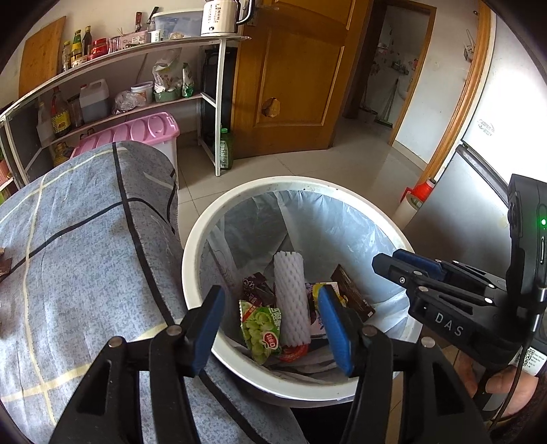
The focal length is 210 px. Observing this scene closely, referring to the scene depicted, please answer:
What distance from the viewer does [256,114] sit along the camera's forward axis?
1.02m

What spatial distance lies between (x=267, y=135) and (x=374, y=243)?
1101 millimetres

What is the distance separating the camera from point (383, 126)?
2566mm

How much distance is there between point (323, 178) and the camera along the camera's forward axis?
1.21m

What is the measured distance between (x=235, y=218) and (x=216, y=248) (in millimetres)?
45

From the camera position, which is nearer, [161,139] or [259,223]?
[259,223]

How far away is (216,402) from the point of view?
99 mm

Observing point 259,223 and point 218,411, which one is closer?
point 218,411

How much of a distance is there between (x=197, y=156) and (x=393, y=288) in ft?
4.06

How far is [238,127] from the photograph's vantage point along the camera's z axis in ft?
3.41

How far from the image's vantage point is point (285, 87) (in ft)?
3.14

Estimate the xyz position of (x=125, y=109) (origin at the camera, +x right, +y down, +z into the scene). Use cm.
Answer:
(-71.6, -62.2, 71.8)

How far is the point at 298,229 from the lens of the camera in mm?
293

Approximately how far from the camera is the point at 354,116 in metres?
2.38

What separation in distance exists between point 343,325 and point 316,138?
148.3 centimetres

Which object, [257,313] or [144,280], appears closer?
[144,280]

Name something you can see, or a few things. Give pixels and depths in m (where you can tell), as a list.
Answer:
- white lined bin (204, 232): 0.187 m
- pink-lidded box (136, 129): 0.719 m
- shelf rack (136, 61)
- wooden door (293, 79): 0.931 m
- grey cloth (85, 256)
- green snack bag (263, 333): 0.181 m

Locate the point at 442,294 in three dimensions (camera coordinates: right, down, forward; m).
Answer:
(0.102, 0.035, 0.090)
